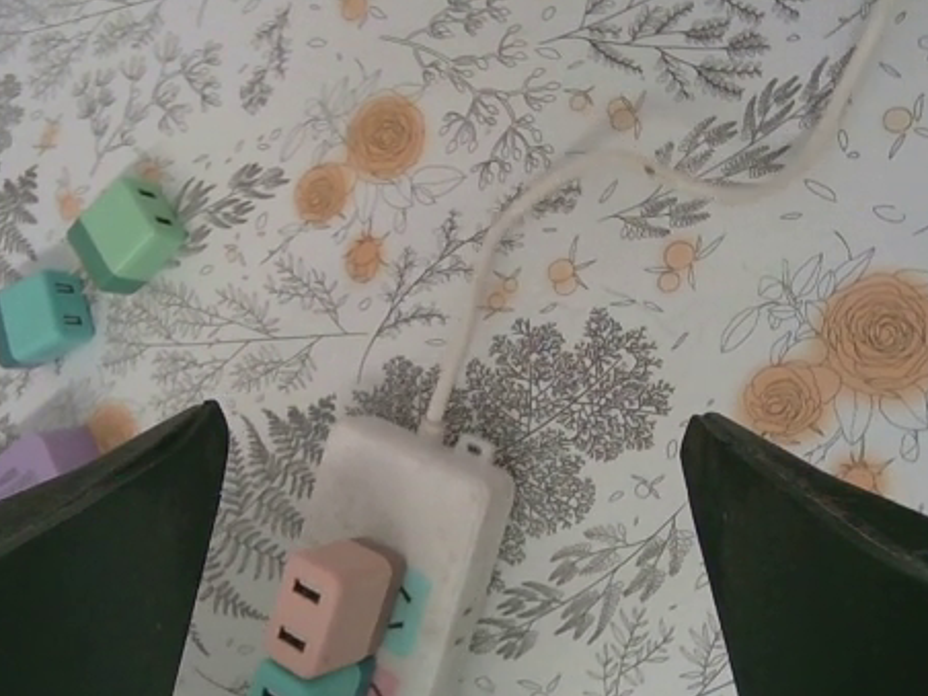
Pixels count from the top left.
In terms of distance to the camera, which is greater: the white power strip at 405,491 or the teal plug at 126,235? the teal plug
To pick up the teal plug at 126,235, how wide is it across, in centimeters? 5.3 centimeters
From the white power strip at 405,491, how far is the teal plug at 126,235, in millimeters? 195 millimeters
